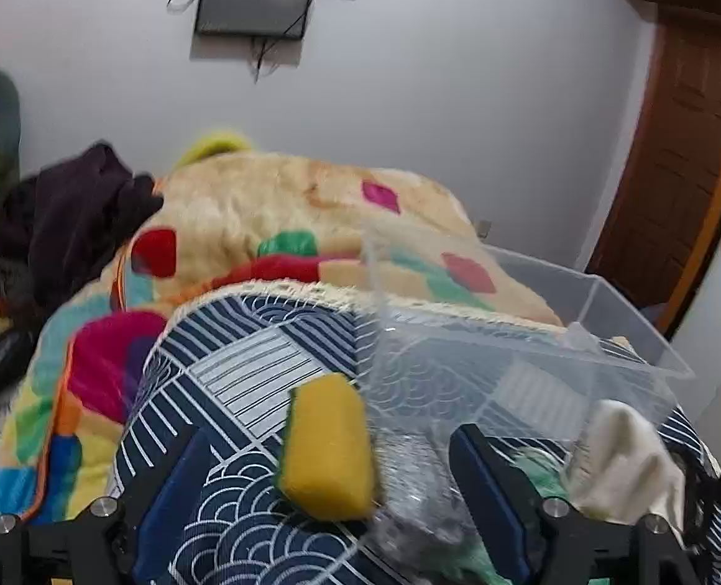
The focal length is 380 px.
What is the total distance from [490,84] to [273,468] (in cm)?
180.5

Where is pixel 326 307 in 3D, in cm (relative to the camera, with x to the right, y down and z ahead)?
(-2.8, 1.2, 32.0)

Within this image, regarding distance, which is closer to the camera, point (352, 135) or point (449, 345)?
point (449, 345)

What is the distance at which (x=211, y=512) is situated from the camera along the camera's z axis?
0.142 meters

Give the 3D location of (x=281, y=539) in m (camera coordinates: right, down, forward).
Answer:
(-0.033, 0.109, 0.141)

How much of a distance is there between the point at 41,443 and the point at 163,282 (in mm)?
314

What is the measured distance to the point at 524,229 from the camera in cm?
199.9

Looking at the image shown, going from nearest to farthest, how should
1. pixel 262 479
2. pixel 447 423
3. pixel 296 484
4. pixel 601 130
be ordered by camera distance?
pixel 296 484 → pixel 262 479 → pixel 447 423 → pixel 601 130

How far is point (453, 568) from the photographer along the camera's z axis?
4.77 inches

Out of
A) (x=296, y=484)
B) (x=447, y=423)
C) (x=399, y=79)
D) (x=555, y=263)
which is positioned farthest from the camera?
(x=555, y=263)

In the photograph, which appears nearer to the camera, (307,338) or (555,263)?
(307,338)

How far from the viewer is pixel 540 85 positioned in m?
1.537

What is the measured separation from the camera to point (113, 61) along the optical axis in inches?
40.35

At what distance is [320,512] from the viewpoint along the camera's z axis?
0.460ft

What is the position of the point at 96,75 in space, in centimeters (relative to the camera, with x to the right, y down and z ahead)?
(-97.2, -87.0, 102.3)

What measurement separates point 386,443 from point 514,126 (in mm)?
1871

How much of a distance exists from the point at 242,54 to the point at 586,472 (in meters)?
1.534

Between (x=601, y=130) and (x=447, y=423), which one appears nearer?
(x=447, y=423)

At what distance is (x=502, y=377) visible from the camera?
0.191m

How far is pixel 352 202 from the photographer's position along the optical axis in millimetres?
712

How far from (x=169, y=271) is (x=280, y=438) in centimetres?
45.0

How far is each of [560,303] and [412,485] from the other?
0.966 feet

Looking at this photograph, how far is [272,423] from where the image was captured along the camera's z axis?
195 millimetres
